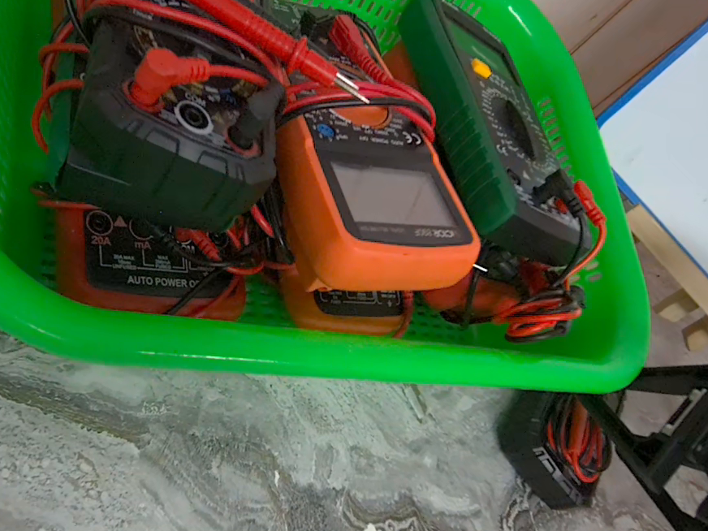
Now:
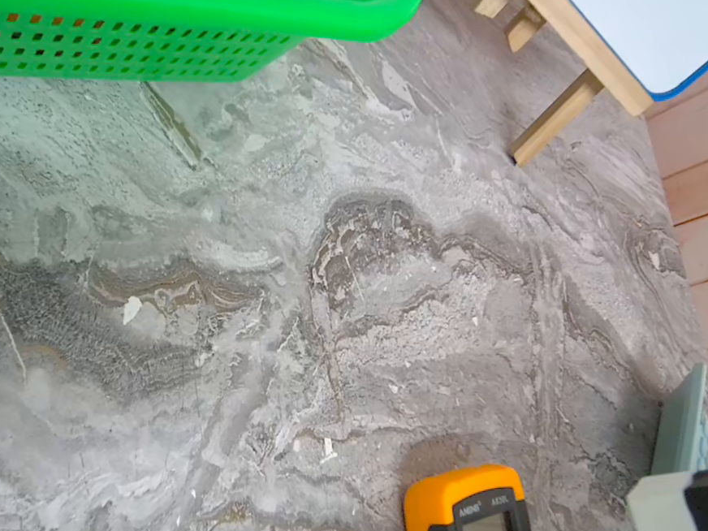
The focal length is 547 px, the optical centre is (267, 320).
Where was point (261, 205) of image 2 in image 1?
[466, 457]
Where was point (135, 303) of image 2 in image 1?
[371, 529]
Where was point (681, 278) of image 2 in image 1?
out of view
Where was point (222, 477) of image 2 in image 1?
out of view
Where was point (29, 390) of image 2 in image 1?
out of view
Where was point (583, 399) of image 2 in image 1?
out of view
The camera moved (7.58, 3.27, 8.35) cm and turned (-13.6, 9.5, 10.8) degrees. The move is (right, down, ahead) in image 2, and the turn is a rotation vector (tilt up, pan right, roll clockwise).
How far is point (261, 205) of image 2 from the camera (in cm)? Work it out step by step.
Same point in image 1: (466, 457)
Lens distortion: small, but non-square pixels can throw off triangulation
Depth ~ 28.7 cm
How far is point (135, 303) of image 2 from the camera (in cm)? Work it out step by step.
Same point in image 1: (371, 529)
Lens distortion: small, but non-square pixels can throw off triangulation
Depth ~ 23.9 cm
